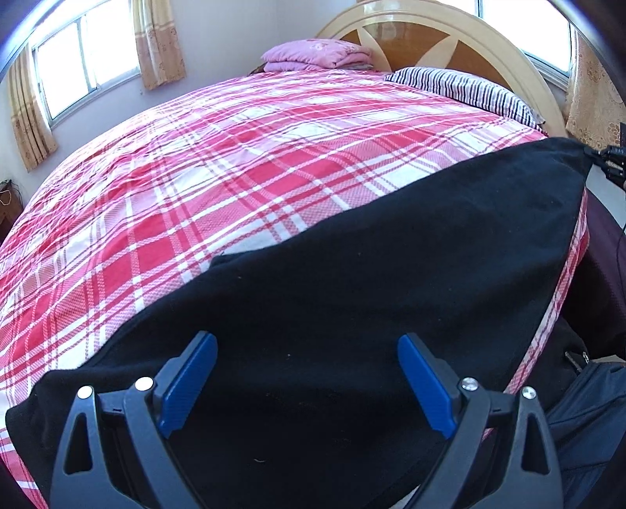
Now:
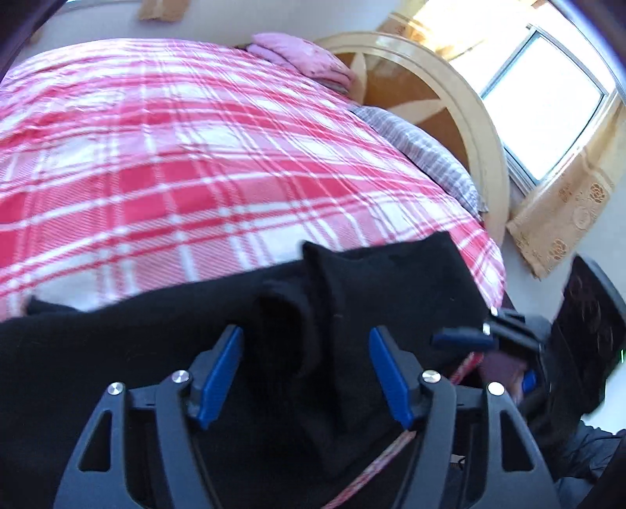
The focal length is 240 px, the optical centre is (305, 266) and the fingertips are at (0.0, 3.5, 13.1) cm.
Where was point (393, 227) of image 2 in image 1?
[474, 149]
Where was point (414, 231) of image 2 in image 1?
[490, 148]
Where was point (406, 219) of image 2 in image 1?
[480, 142]
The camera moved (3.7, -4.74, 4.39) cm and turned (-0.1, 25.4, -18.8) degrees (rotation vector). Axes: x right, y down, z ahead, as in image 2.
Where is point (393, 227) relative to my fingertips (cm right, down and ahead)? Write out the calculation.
Match in image 1: (474, 149)
Lens distortion: too large to triangulate
Depth ~ 26.8 cm
Right of the camera ~ 10.3 cm
Down from the camera ~ -4.6 cm
Offset = (right, down, depth) - fingertips = (10.3, -4.6, 26.8) - (0.0, 3.5, 13.1) = (10.3, -8.1, 13.7) cm
Between the fingers? no
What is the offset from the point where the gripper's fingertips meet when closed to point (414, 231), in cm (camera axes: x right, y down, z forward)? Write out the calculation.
Match in image 1: (490, 148)
Lens distortion: too large to triangulate
Depth ~ 28.7 cm
Right of the camera ~ 14.1 cm
Down from the camera ~ -4.6 cm
Offset = (right, down, depth) - fingertips = (14.1, -4.6, 28.7) - (0.0, 3.5, 13.1) = (14.1, -8.1, 15.6) cm
Between the fingers? no
